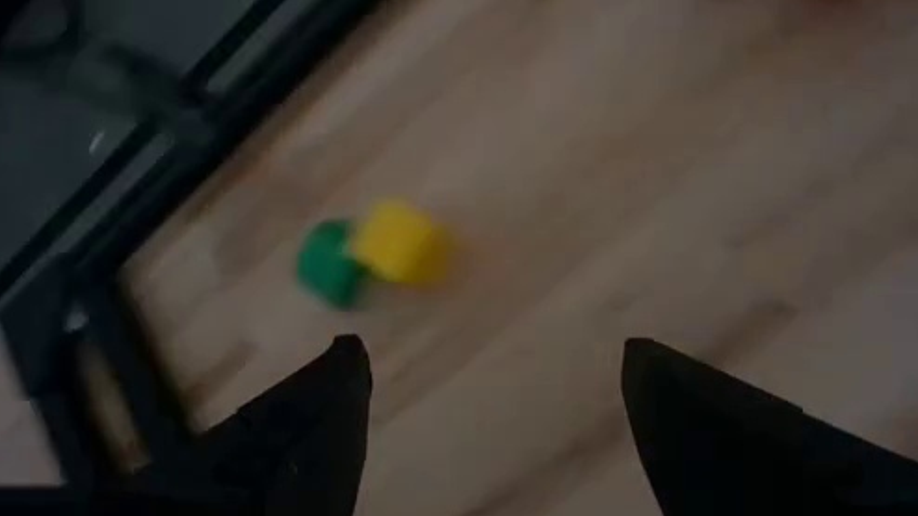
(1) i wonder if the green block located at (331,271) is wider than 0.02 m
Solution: yes
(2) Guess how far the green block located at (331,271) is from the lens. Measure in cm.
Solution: 27.9
